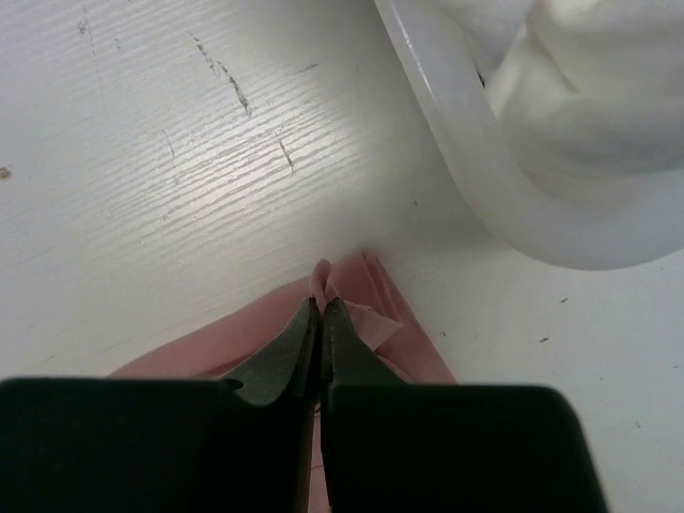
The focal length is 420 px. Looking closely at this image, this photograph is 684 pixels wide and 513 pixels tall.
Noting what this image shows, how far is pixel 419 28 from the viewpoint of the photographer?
0.086 meters

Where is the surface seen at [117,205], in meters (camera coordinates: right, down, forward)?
(-0.102, -0.026, 0.189)

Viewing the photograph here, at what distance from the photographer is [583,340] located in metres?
0.210

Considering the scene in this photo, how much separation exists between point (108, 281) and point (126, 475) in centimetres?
19.1

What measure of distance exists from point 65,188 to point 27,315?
0.064m

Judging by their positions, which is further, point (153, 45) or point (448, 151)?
point (153, 45)

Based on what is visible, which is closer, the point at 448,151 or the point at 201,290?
the point at 448,151

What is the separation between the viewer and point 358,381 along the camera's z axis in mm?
78

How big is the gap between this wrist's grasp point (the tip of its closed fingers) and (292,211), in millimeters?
61

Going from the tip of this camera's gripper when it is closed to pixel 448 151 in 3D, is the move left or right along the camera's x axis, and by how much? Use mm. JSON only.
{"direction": "right", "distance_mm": 30}

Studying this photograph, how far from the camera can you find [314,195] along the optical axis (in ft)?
0.629

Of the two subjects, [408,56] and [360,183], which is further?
[360,183]

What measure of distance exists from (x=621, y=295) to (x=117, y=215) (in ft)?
0.806

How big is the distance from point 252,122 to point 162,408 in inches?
6.74

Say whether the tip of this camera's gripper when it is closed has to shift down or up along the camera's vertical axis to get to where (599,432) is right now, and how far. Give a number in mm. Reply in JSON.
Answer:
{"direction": "down", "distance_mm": 73}

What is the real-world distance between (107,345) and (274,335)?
0.081 meters

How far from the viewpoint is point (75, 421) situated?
0.032 metres

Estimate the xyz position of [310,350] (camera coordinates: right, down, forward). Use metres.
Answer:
(-0.008, 0.021, 0.100)

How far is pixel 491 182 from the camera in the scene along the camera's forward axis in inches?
3.66

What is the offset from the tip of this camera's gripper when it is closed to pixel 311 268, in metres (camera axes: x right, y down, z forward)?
(-0.008, -0.014, 0.048)

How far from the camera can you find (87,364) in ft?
0.662

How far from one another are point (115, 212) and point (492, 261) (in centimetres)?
17.7

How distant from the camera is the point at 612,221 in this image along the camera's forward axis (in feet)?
0.313

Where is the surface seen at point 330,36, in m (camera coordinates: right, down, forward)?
(-0.005, -0.098, 0.180)

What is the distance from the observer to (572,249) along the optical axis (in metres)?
0.096
